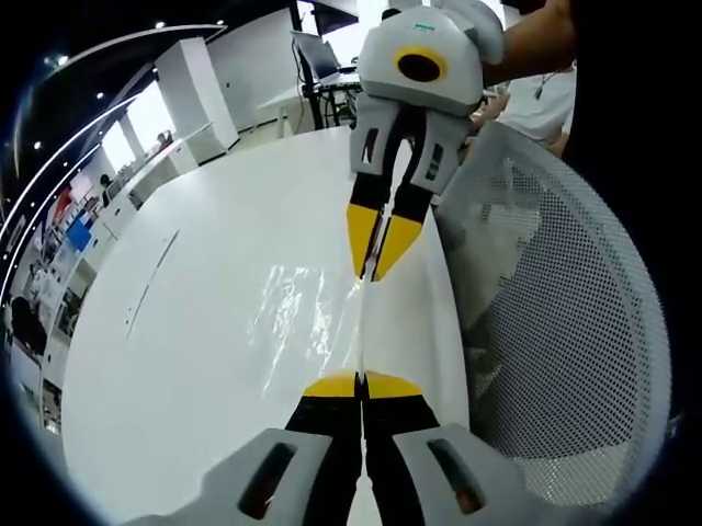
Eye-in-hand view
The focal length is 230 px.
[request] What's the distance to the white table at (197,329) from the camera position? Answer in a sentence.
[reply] As far as I can tell, the white table at (197,329) is 27.2 centimetres from the camera.
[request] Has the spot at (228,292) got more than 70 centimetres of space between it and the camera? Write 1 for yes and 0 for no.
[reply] 0
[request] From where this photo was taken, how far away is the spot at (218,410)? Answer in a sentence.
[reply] The spot at (218,410) appears at a camera distance of 19.5 centimetres.
